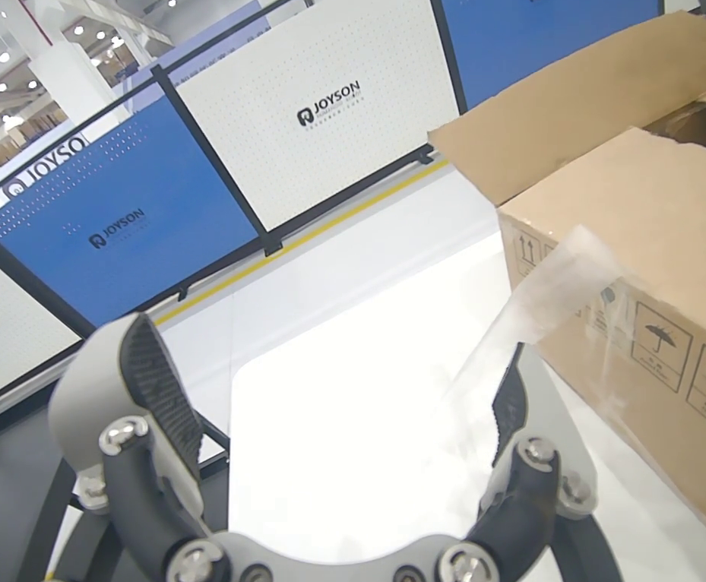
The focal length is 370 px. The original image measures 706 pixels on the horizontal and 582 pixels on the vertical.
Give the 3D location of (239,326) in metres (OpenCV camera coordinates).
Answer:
(-0.604, 0.186, 1.898)

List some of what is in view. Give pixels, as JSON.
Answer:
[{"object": "box", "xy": [658, 269]}]

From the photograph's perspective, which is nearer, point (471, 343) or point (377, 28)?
point (471, 343)

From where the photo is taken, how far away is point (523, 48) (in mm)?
2219

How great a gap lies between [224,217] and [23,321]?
152.2cm

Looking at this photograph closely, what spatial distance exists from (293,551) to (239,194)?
2.170 meters

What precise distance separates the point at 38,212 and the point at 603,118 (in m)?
2.617

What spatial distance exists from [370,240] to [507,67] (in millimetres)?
1353

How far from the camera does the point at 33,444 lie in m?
0.452

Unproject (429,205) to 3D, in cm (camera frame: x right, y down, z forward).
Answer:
(40.8, -45.2, 200.7)

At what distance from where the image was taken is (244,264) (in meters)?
2.458

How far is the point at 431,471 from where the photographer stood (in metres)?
0.315

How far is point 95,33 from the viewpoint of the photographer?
5.417 m

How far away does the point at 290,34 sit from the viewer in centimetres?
193.3

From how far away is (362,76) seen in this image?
6.916 feet

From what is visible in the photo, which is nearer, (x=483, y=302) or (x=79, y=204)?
(x=483, y=302)

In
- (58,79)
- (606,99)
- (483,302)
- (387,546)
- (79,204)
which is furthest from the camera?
(58,79)

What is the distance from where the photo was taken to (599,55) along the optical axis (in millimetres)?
364
